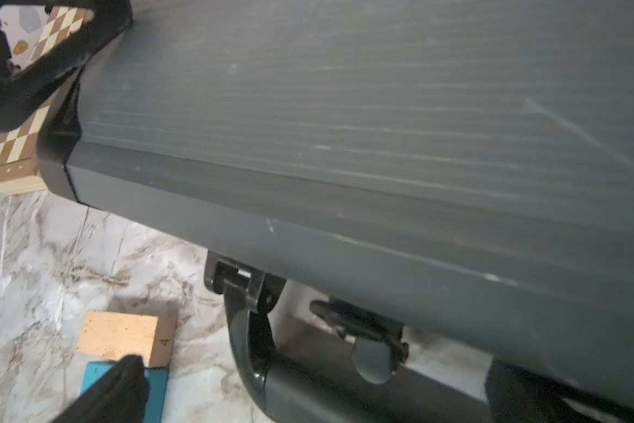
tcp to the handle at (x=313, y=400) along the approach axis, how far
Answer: Around 3.1 cm.
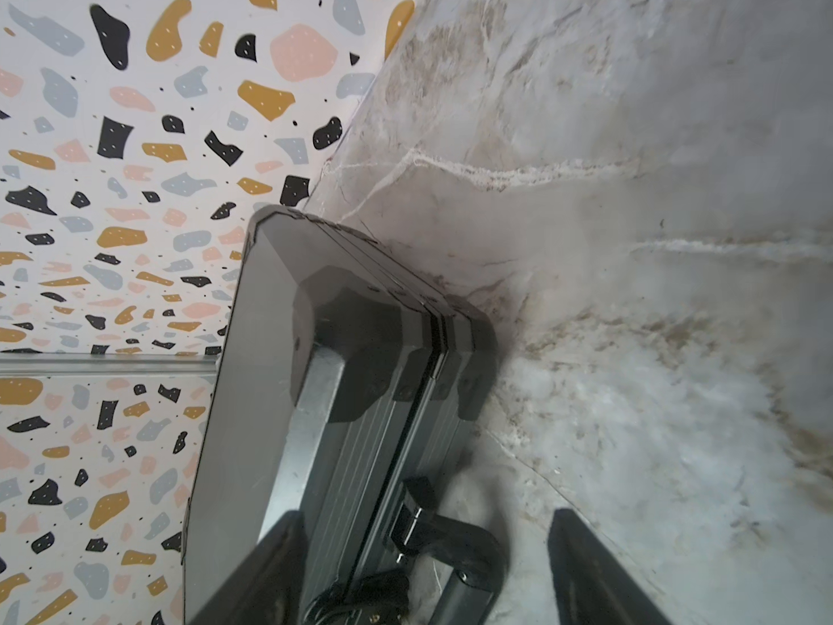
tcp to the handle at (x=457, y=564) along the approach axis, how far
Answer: Around 5.5 cm.
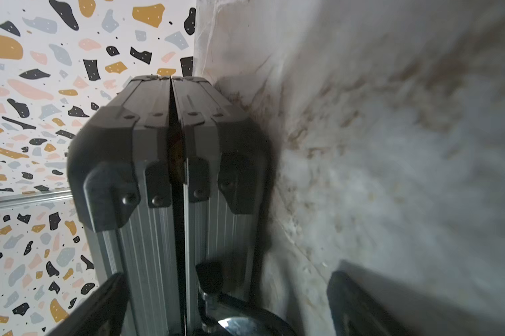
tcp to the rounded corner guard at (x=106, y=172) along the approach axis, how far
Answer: Around 2.8 cm.
